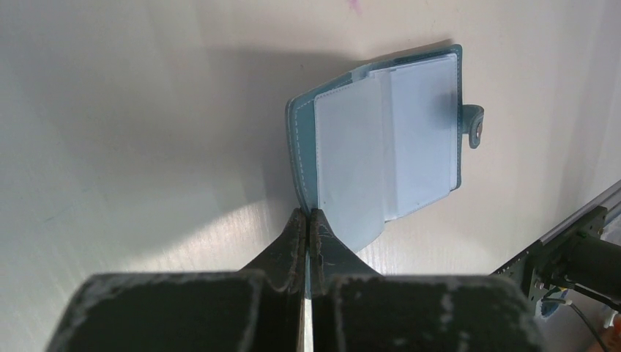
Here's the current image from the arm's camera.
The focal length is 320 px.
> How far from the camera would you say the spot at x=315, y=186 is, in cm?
14.3 cm or so.
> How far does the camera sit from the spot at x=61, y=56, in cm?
Approximately 10.9 cm.
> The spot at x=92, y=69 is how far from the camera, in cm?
The camera is 11.4 cm from the spot at x=92, y=69.
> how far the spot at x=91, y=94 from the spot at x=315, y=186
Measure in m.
Somewhere around 0.094 m.
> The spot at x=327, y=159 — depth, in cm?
Estimated at 15.0 cm.
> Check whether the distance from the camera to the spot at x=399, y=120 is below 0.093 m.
Nope
